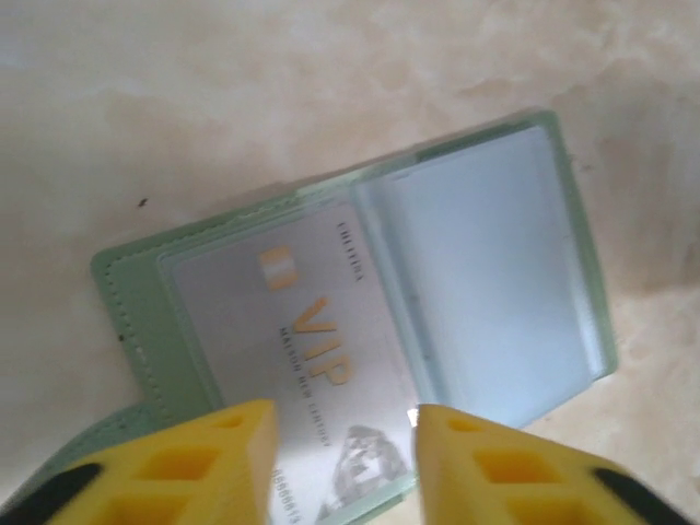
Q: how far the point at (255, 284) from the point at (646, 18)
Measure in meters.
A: Approx. 0.193 meters
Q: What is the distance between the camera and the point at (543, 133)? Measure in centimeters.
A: Approx. 15.9 centimeters
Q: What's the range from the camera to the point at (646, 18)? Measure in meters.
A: Approx. 0.176 meters
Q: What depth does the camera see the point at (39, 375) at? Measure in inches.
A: Approx. 4.3 inches
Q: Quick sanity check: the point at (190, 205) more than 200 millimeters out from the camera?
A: No
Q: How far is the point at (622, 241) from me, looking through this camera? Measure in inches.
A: Approx. 6.9 inches
